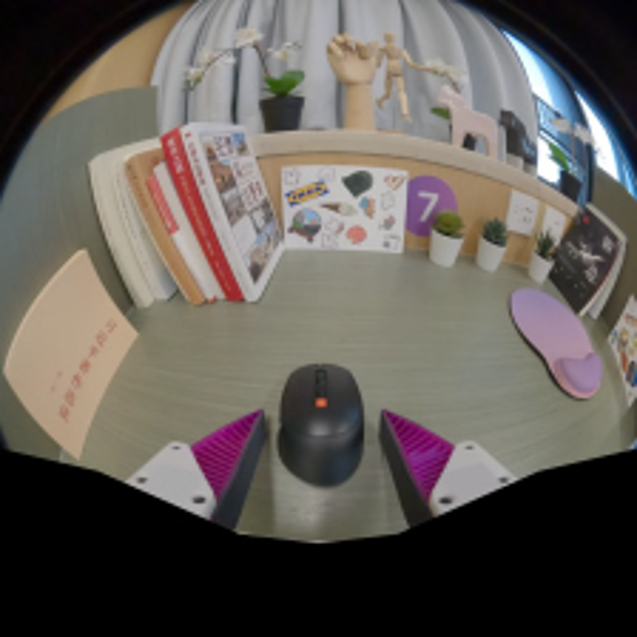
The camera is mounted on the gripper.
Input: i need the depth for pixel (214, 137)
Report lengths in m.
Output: 0.222 m
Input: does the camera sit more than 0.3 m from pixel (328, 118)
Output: Yes
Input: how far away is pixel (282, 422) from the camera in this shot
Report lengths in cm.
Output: 16.6 cm
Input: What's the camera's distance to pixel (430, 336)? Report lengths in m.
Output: 0.270 m
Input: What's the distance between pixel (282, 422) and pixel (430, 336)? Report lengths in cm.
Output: 19.5 cm
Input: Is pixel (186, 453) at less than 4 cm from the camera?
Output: No
